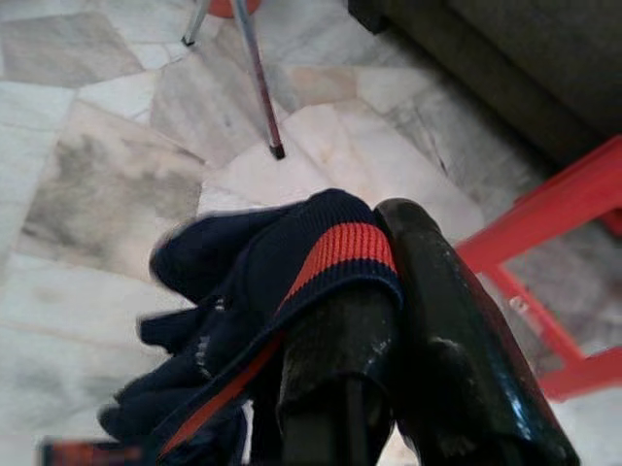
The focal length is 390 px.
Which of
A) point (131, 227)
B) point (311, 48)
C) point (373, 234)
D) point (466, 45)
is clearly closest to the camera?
point (373, 234)

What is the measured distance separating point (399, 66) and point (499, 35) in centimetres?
31.3

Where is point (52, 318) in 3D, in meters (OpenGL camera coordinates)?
(-0.434, -0.152, -0.658)

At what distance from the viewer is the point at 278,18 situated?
1.09 metres

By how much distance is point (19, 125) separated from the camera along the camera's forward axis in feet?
2.71

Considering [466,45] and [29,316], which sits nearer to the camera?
[29,316]

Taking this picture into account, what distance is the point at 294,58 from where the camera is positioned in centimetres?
103.0

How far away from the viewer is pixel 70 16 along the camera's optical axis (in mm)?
980

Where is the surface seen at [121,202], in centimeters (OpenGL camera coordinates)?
(-37.5, 5.1, -77.8)

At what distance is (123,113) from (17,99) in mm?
222

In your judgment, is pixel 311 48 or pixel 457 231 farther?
pixel 311 48

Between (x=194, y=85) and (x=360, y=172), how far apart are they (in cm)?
44.3

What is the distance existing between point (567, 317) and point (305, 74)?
0.81 meters

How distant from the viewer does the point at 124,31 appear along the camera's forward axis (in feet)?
3.23

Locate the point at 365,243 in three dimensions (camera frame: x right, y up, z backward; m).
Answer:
(0.009, -0.002, -0.065)

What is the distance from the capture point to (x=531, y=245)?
23.79 inches

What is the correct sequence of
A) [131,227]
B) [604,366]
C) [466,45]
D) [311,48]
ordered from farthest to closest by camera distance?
1. [311,48]
2. [466,45]
3. [131,227]
4. [604,366]

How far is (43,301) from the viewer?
2.195ft

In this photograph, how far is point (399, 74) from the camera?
106.4 cm

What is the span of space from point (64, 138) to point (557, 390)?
1.07 meters

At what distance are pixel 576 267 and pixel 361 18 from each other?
856mm

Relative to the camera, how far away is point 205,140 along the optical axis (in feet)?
2.86

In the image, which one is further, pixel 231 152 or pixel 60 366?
pixel 231 152
